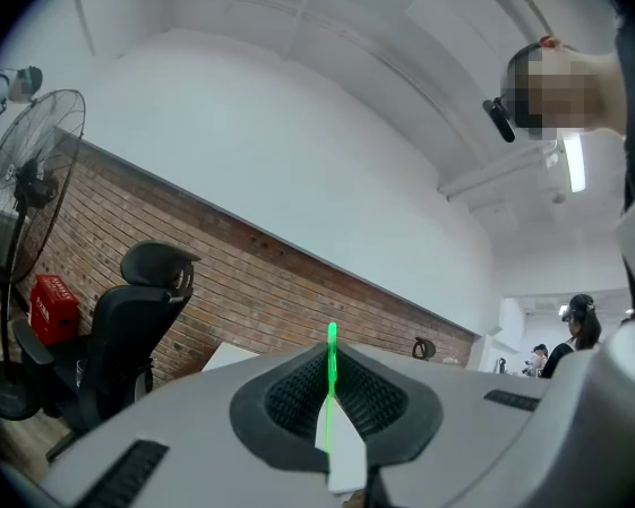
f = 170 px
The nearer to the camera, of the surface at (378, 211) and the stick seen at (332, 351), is the stick seen at (332, 351).
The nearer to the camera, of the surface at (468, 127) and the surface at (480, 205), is the surface at (468, 127).
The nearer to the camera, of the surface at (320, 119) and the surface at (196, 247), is the surface at (196, 247).
